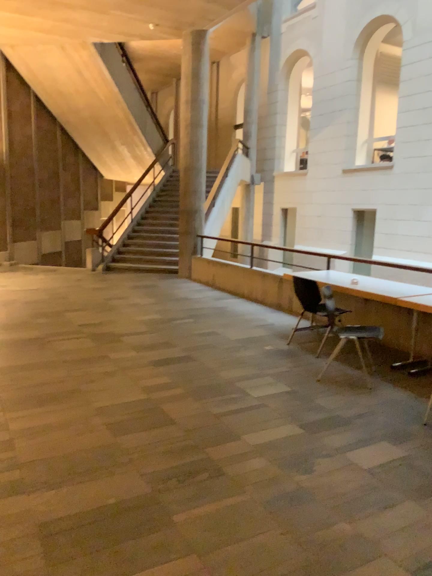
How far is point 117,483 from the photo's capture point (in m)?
2.63

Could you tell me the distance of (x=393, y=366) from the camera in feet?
15.3

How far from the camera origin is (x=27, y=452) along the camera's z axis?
292cm

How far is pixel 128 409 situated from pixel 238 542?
5.21ft

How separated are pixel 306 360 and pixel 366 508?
2390 mm

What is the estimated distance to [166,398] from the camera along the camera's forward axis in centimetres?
379

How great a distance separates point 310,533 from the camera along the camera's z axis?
228 cm

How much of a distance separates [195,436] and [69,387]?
1330 millimetres

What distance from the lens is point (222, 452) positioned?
118 inches

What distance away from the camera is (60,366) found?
4383 mm

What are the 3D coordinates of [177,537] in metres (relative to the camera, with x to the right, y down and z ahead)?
(-0.18, 1.18, 2.22)

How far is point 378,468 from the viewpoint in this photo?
9.36 feet

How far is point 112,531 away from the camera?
7.38ft

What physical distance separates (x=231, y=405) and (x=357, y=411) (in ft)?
3.19

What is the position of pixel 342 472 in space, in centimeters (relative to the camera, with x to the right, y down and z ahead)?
(74, 110, 280)

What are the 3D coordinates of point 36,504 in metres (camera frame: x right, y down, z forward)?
(-0.93, 1.12, 2.43)
